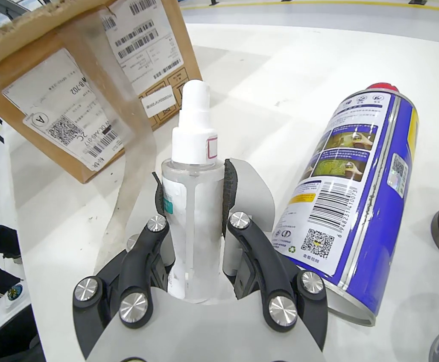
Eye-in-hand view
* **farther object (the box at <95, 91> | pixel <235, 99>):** pixel <235, 99>
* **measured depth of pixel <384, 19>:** 157 cm
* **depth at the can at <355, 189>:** 12 cm
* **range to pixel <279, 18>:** 206 cm
